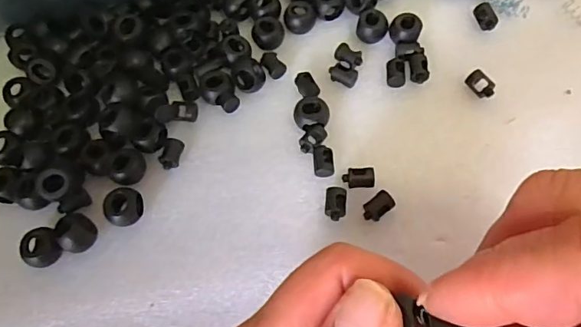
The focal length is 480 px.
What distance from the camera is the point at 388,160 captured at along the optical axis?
233 millimetres

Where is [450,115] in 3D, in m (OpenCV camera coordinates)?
(0.081, -0.024, 0.243)

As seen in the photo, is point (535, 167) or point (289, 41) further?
point (289, 41)

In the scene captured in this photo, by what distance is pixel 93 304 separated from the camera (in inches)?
8.30

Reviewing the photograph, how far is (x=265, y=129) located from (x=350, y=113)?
4.4cm

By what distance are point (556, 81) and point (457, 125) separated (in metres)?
0.057

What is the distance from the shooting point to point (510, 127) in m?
0.237

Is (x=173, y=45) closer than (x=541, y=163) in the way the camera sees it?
No

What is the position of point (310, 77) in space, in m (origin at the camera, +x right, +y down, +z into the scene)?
(0.011, -0.045, 0.252)

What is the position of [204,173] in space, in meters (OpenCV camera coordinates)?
(-0.042, 0.005, 0.235)

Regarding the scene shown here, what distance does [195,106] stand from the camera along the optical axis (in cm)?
24.8

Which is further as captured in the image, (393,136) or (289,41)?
(289,41)

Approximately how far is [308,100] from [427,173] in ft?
0.223

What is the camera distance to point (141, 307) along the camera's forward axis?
0.210 m

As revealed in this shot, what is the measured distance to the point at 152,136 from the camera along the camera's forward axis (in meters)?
0.234

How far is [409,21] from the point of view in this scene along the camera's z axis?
25.6cm

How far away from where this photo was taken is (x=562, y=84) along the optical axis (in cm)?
24.5

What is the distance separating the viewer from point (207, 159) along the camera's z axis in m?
0.239

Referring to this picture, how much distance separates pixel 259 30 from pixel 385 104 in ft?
0.256

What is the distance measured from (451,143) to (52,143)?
7.63 inches

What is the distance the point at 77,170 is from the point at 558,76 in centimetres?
24.5
